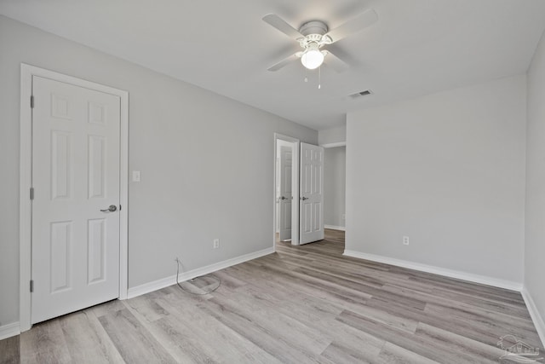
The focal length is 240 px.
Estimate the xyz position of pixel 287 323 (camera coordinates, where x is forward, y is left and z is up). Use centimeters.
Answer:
(210, -13, -124)

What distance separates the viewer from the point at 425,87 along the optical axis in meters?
3.13

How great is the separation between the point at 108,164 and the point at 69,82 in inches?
31.2

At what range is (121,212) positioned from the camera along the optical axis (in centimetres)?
250

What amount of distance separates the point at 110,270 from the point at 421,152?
4161 millimetres

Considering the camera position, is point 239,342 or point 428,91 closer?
point 239,342

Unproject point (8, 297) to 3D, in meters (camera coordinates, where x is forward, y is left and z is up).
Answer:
(1.90, 2.09, -0.91)

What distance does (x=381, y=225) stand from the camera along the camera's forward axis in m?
3.84

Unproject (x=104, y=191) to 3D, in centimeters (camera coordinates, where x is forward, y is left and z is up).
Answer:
(239, 168, -9)

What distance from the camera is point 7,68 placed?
1.90 meters

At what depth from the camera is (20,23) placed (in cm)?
195

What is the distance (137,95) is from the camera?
8.64 feet

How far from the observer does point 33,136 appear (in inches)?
79.0

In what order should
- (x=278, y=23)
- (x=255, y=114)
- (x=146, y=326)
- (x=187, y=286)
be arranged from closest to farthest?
(x=278, y=23) < (x=146, y=326) < (x=187, y=286) < (x=255, y=114)

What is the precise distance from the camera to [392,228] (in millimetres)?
3717

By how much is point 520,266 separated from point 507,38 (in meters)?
2.48

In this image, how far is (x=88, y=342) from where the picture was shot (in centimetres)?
184

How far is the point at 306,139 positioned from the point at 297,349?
4039mm

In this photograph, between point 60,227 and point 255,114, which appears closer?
point 60,227

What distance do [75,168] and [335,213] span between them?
5.94 meters

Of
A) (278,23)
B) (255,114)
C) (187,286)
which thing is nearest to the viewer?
(278,23)

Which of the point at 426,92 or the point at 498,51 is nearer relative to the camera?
the point at 498,51

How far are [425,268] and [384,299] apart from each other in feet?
4.26
